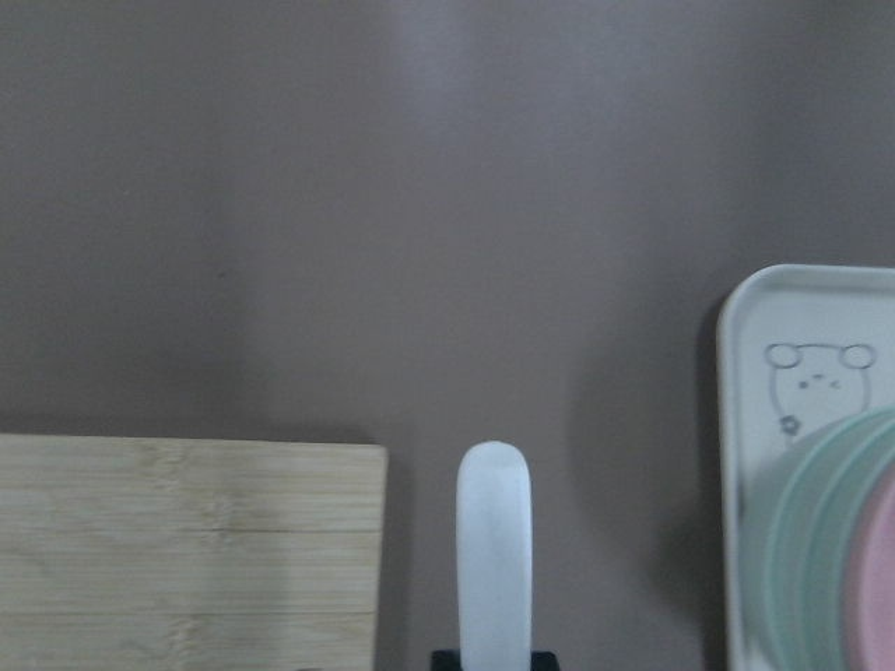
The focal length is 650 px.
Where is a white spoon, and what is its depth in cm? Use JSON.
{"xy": [492, 481], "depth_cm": 14.0}
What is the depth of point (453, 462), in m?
0.284
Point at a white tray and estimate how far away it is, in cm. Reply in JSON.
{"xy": [806, 332], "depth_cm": 31.9}
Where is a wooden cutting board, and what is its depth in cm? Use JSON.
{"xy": [157, 552], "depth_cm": 24.6}
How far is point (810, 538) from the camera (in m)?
0.219
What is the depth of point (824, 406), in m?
0.315
